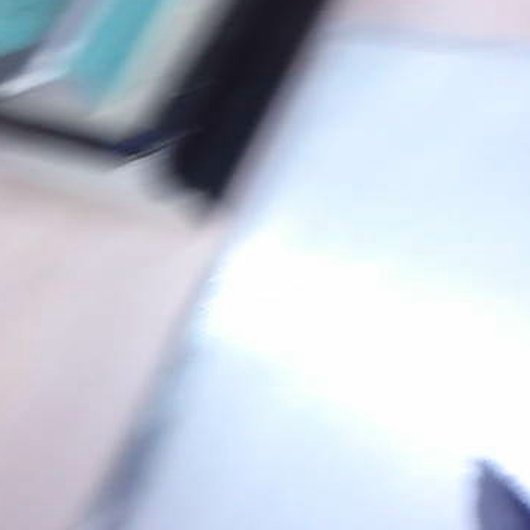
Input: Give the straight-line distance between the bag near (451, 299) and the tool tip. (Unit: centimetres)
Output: 21.8 centimetres from the fingertips.
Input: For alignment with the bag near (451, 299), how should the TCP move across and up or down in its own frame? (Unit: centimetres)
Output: You'd move 8.7 centimetres to the right and 9.8 centimetres down.
